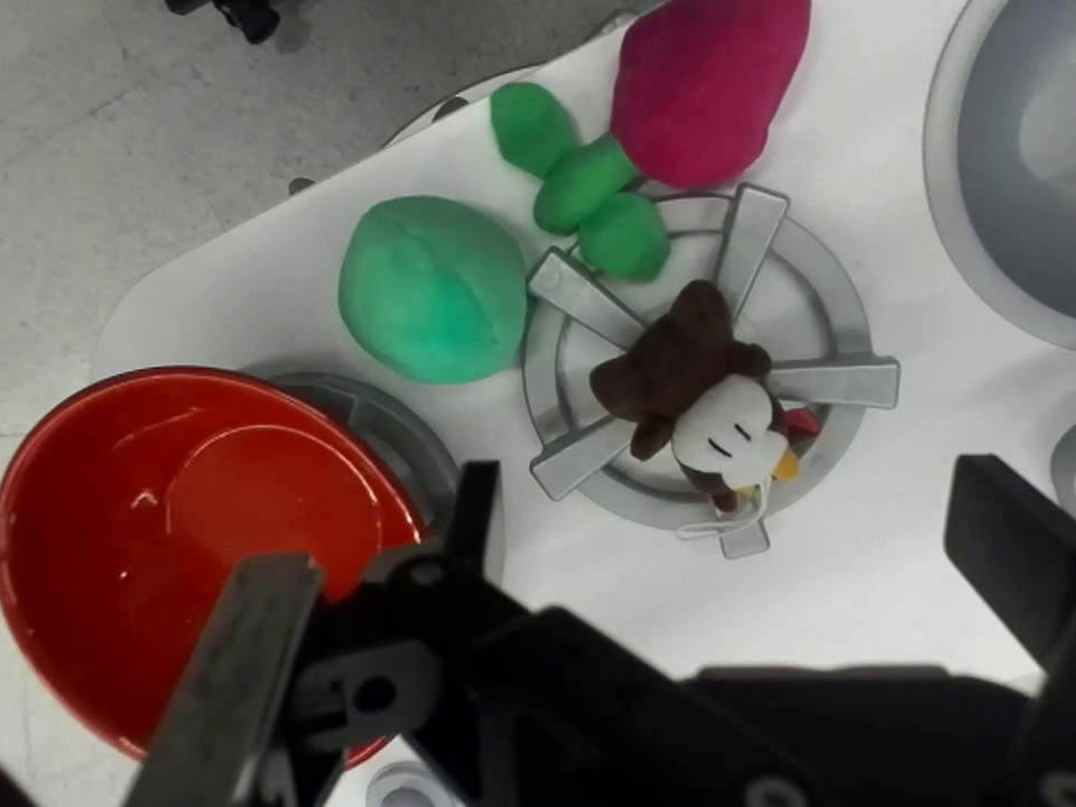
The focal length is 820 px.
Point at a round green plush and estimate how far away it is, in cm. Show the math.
Position in the image: (435, 293)
Opposite edges: (338, 280), (527, 301)
Size in the image = sqrt((527 - 338)**2 + (301 - 280)**2) = 190 px
Physical size ~ 6.6 cm
Depth = focal length * physical size / size in the image = 820 * 6.6 / 190 = 28.5 cm
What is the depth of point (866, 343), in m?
0.308
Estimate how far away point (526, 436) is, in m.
0.344
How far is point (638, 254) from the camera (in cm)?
30.3
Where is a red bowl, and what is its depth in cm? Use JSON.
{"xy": [67, 538], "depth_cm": 31.1}
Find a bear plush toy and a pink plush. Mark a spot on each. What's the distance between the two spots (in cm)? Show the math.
Bear plush toy: at (677, 370), depth ~ 28.3 cm
Pink plush: at (705, 90), depth ~ 26.2 cm
Offset in the image plane ~ 8.9 cm
Depth offset = 28.3 - 26.2 = 2.1 cm
Total distance = sqrt(offset in the image plane**2 + depth offset**2) = sqrt(8.9**2 + 2.1**2) = 9.1 cm
